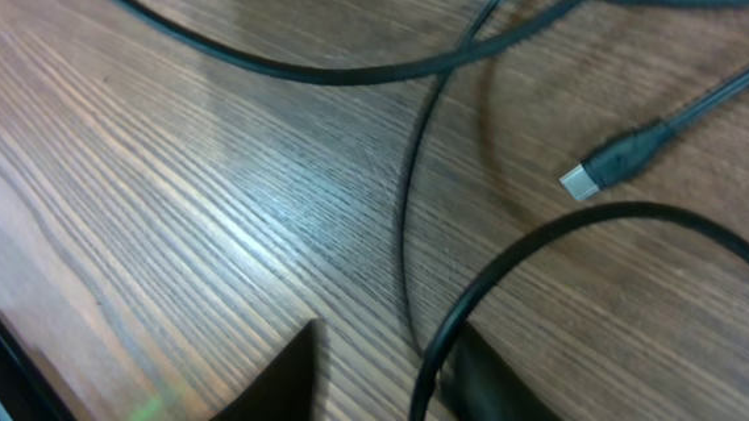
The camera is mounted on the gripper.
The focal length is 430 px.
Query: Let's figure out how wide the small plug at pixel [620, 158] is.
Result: 1.2 centimetres
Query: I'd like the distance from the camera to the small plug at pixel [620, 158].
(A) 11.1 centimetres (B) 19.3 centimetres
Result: (A)
